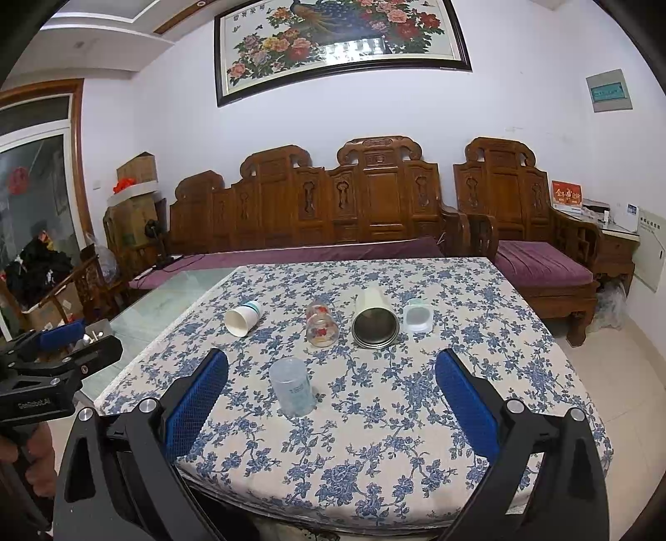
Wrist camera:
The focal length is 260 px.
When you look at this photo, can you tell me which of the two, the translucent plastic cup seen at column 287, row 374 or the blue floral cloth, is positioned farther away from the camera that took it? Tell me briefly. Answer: The translucent plastic cup.
